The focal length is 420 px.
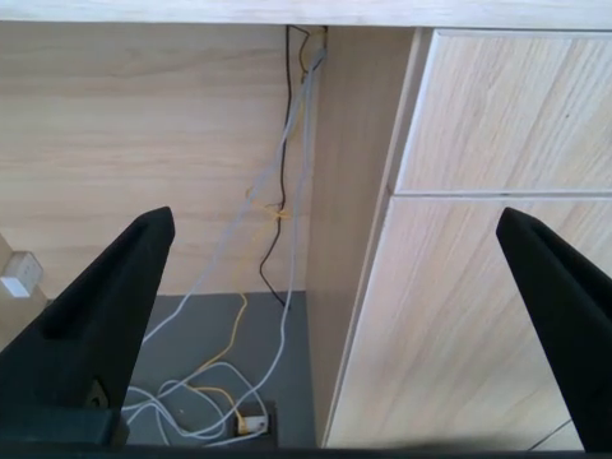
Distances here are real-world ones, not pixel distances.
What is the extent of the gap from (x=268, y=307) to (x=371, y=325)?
0.69 metres

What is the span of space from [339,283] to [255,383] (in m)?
0.57

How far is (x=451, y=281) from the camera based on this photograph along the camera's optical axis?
0.43 metres

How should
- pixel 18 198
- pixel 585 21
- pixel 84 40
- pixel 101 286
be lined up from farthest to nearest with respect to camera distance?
pixel 18 198 → pixel 84 40 → pixel 585 21 → pixel 101 286

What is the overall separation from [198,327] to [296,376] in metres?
0.29

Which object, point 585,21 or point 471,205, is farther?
point 471,205

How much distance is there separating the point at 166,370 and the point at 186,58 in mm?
724

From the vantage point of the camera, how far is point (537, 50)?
272 mm

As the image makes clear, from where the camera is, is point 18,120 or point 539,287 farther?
point 18,120

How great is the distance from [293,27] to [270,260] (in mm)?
579

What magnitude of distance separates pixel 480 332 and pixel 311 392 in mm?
610

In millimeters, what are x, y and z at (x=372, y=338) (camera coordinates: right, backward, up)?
(78, -496, -130)

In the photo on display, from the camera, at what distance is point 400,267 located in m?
0.41

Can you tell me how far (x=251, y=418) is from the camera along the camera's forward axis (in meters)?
0.96

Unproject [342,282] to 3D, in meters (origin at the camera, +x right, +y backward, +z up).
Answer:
(0.045, -0.538, -0.069)

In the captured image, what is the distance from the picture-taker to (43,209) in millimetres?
939

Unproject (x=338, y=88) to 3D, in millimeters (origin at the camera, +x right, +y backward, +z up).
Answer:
(41, -554, 181)

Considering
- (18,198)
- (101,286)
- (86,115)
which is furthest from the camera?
(18,198)

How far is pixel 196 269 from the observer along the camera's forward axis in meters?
1.10

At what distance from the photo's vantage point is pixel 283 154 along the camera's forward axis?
2.773ft

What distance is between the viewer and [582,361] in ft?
0.30

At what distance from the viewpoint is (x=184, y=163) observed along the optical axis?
0.86 m
